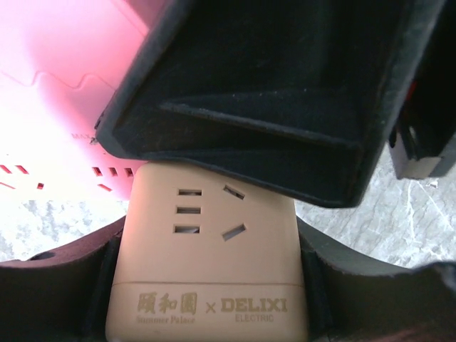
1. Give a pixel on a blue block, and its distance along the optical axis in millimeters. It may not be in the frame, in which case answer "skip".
skip
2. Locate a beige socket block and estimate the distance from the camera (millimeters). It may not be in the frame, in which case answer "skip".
(x=206, y=249), 82 millimeters
